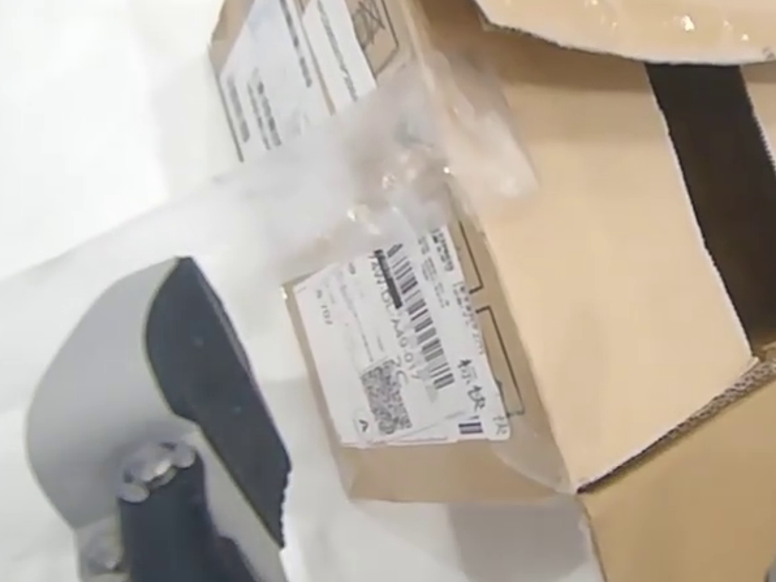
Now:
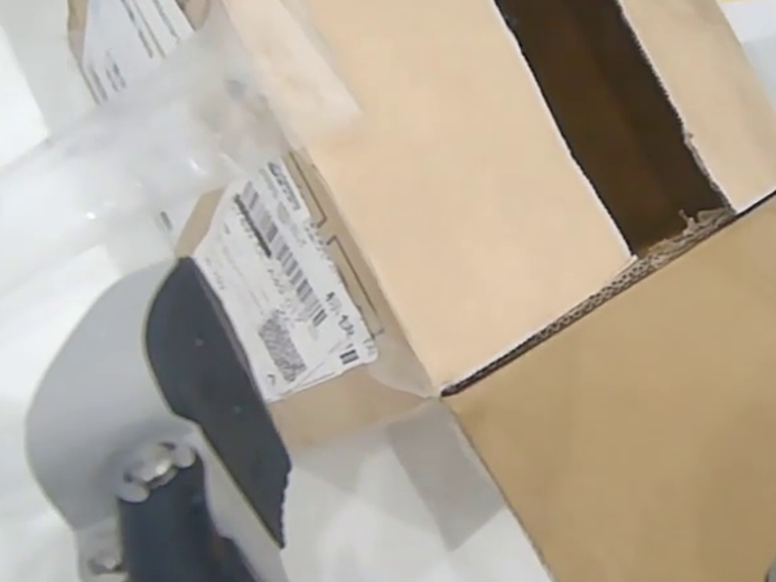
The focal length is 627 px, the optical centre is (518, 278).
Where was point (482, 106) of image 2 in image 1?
[627, 169]
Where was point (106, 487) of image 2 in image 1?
on the gripper
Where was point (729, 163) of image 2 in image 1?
out of view
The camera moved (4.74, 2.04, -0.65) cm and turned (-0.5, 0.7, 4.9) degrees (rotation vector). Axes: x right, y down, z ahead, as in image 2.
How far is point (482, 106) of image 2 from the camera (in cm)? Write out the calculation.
Match in image 1: (627, 169)
Lens distortion: small
Without the rotation = (627, 169) rotated by (0.5, -0.7, -4.9) degrees = (609, 155)
Shift in x = 609 - 482 = 127 px
Pixels from centre = 609 - 518 = 91 px
Depth = (focal length * move right - pixels from centre * move ahead) / shift = (627 * 4.74 - 91 * (-0.65)) / 127 = (2971.98 - (-59.15)) / 127 = 3031.13 / 127 = 23.9 cm
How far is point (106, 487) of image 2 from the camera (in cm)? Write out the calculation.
Match in image 1: it moves with the camera, so can't triangulate
Depth by eye: about 8.5 cm
